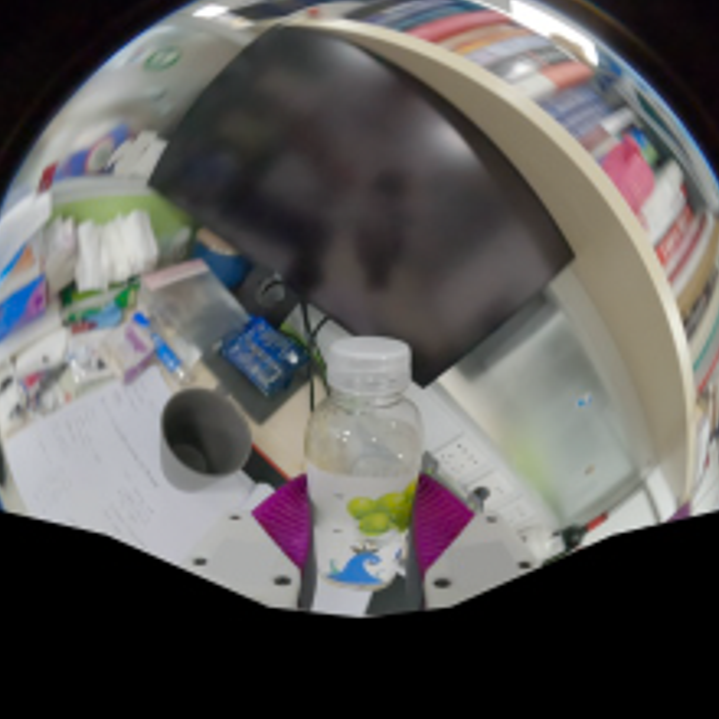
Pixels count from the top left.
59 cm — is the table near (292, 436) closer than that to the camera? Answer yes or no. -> yes
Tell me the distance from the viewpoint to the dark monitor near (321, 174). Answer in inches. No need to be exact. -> 11 in
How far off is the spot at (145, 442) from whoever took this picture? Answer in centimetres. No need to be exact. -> 24 cm
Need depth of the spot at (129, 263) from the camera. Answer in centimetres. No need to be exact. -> 28 cm
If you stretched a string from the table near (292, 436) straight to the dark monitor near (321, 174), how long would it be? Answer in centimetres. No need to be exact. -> 36 cm
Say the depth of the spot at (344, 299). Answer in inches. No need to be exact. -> 15 in
